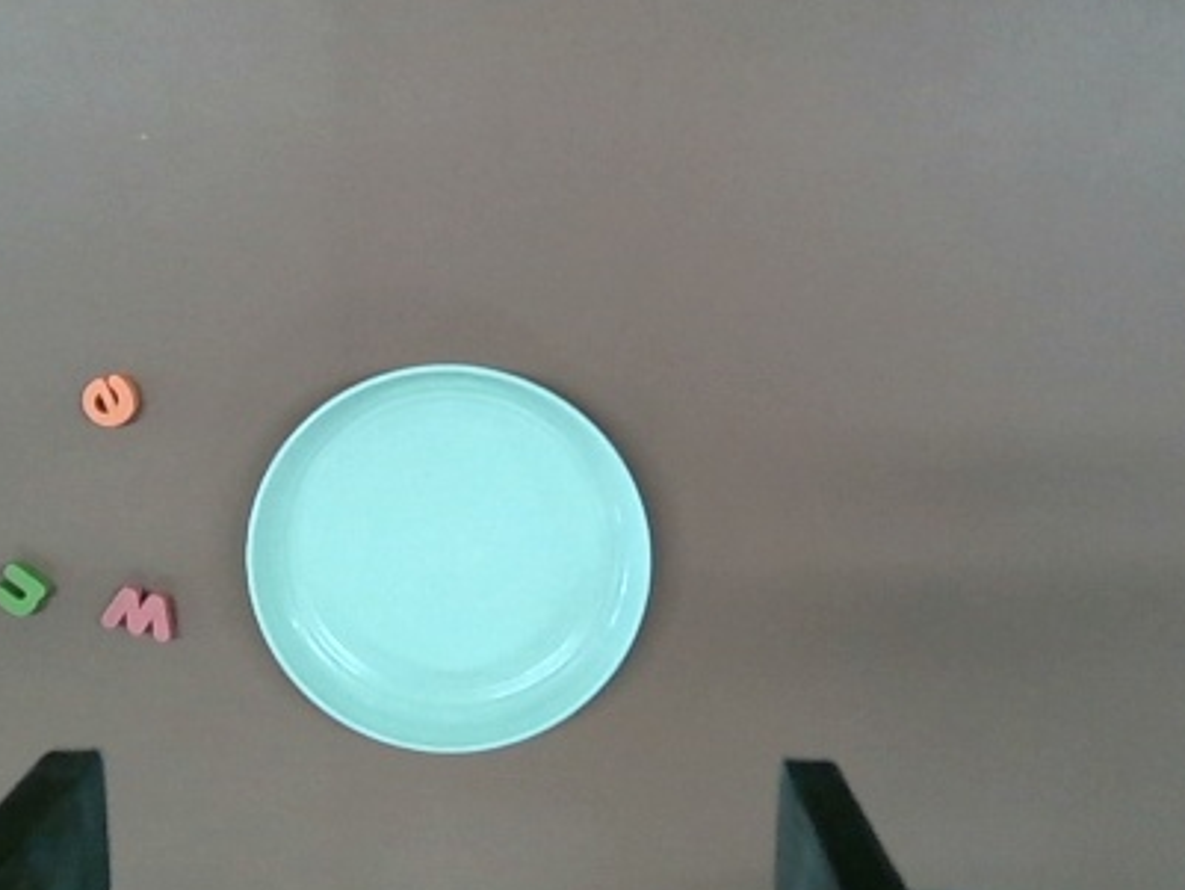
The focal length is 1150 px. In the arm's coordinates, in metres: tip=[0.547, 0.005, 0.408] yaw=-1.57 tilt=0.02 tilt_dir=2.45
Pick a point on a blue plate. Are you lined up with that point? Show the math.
Blue plate: pixel (450, 533)
Going straight down, the gripper lands at: (506, 386)
Error right in the image ≈ -0.030 m
Error up in the image ≈ -0.078 m
Image right, in the arm's axes = (cos(yaw), sin(yaw)) = (cos(-1.57), sin(-1.57)) = (0.001, -1.000)
Image up, in the arm's axes = (-sin(yaw), cos(yaw)) = (1.000, 0.001)
Move = error right × image right + error up × image up = -0.030 × (0.001, -1.000) + (-0.078) × (1.000, 0.001) = (-0.078, 0.030) m
Goal = tip + move = (0.547, 0.005) + (-0.078, 0.030) = (0.469, 0.035) m
Length of the move = √((-0.078)² + 0.030²) = 0.084 m
Lined up (within 0.02 m)? 0.084 ≥ 0.02, so no
